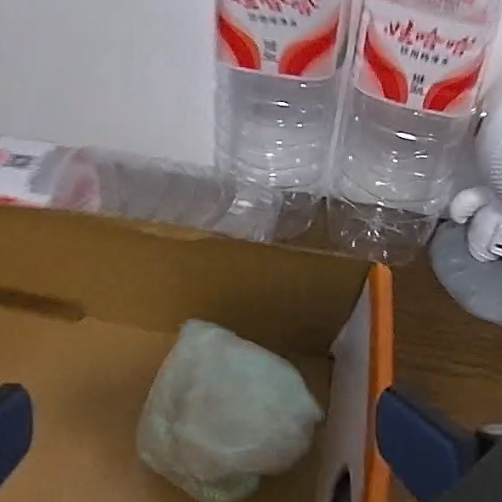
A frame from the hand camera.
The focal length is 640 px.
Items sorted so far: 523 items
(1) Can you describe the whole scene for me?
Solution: A pale green crumpled bundle sits inside an open cardboard box with an orange edge. Behind the box are clear plastic bottles with red and white labels, two standing and one lying on its side. A white figure on a grey base is partly visible at the right, and dark blue gripper tips show at the lower edges.
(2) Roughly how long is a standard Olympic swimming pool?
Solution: An Olympic swimming pool is 50 metres long.
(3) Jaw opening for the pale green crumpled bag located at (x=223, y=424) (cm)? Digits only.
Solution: 6.3
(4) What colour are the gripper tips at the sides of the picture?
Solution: They are dark blue.
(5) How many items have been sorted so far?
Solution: So far, 523 items have been sorted.
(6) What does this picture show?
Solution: It shows an open cardboard box holding a crumpled, pale bundle, with clear plastic bottles behind it on a wooden surface.
